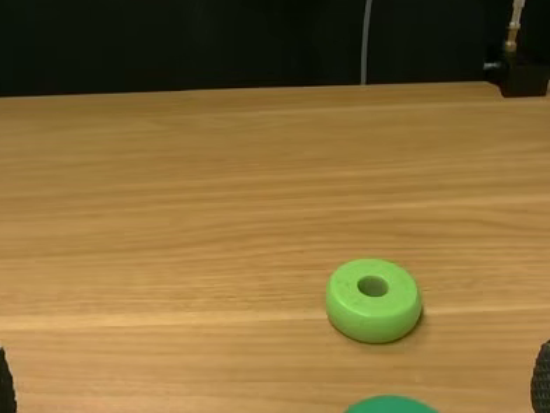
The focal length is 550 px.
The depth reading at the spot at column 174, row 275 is 34.5 cm.
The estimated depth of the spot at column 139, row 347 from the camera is 29.6 cm.
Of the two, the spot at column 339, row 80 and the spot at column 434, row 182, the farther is the spot at column 339, row 80.
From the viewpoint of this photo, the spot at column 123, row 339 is 30.1 cm away.
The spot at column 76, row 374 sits 28.1 cm from the camera.
